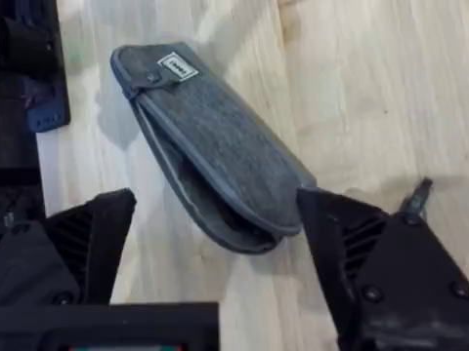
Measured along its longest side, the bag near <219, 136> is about 0.219 meters.
